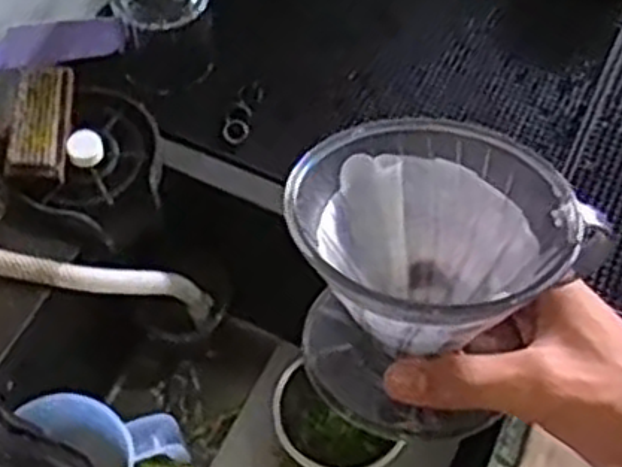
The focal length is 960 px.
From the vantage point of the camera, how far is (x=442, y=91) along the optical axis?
0.837 meters

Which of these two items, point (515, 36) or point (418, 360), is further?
point (515, 36)

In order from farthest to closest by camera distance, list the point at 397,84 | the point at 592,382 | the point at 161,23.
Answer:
1. the point at 397,84
2. the point at 161,23
3. the point at 592,382

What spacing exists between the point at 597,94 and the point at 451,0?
0.531 feet

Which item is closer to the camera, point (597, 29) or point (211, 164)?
point (211, 164)

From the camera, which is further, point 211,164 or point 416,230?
point 211,164

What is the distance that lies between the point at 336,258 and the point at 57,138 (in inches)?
16.31

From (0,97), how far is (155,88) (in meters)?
0.132

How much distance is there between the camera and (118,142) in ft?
2.557

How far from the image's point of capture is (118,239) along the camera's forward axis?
0.765m

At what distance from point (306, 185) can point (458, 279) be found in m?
0.089

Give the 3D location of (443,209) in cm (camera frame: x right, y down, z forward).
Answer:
(5.9, -1.1, 43.1)

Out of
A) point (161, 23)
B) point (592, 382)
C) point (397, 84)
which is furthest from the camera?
point (397, 84)

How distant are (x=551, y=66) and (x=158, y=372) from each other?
462mm

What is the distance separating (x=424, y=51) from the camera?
0.857 metres

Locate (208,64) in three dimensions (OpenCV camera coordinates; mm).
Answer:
(-92, -151, 845)

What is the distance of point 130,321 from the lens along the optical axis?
2.919 ft

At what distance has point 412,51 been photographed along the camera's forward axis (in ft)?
2.819

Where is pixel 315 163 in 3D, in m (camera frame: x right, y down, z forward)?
(0.002, -0.029, 0.400)

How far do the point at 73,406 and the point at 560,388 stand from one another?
469 mm

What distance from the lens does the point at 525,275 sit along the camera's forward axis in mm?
386

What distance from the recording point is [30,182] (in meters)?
0.755

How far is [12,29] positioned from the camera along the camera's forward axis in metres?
0.745
